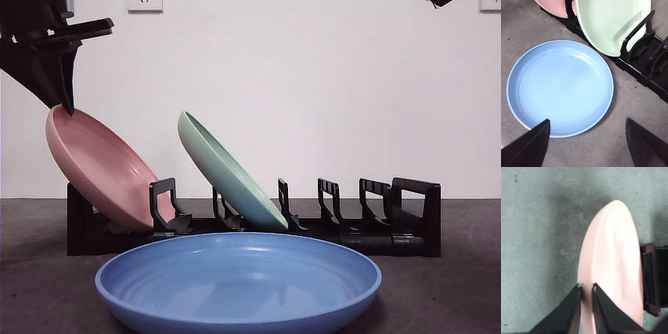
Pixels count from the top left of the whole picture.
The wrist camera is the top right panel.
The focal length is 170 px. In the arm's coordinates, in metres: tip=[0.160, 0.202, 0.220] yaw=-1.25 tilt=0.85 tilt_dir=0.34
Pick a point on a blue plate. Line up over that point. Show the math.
Blue plate: at (559, 88)
Where the gripper would land: (588, 153)
Offset right in the image ≈ -0.058 m
Offset up in the image ≈ 0.119 m
Image right, in the arm's axes = (cos(yaw), sin(yaw)) = (cos(-1.25), sin(-1.25)) = (0.315, -0.949)
Image up, in the arm's axes = (-sin(yaw), cos(yaw)) = (0.949, 0.315)
Move = offset right × image right + offset up × image up = -0.058 × (0.315, -0.949) + 0.119 × (0.949, 0.315) = (0.095, 0.093) m
Goal = tip + move = (0.160, 0.202) + (0.095, 0.093) = (0.255, 0.295) m
Length of the move = √(0.095² + 0.093²) = 0.133 m
Lined up to begin with (within 0.02 m)? 0.133 ≥ 0.02, so no
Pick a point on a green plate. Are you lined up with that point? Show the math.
Green plate: at (611, 19)
Where the gripper would land: (588, 153)
Offset right in the image ≈ 0.046 m
Offset up in the image ≈ 0.255 m
Image right, in the arm's axes = (cos(yaw), sin(yaw)) = (cos(-1.25), sin(-1.25)) = (0.315, -0.949)
Image up, in the arm's axes = (-sin(yaw), cos(yaw)) = (0.949, 0.315)
Move = offset right × image right + offset up × image up = 0.046 × (0.315, -0.949) + 0.255 × (0.949, 0.315) = (0.256, 0.037) m
Goal = tip + move = (0.160, 0.202) + (0.256, 0.037) = (0.416, 0.239) m
Length of the move = √(0.256² + 0.037²) = 0.259 m
Lined up (within 0.02 m)? 0.259 ≥ 0.02, so no
